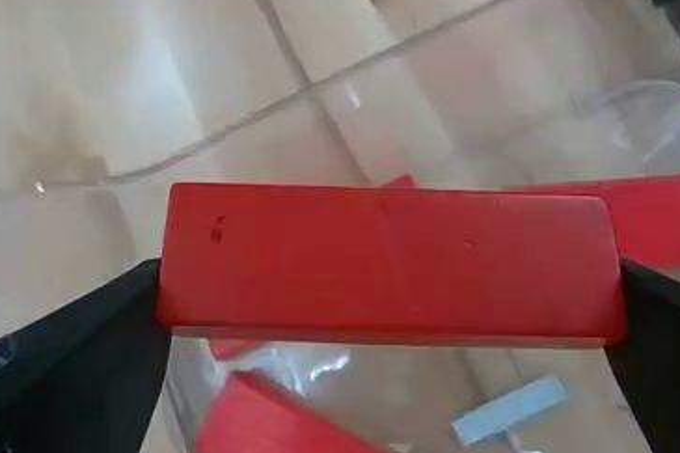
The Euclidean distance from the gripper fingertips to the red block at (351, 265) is 18 millimetres.
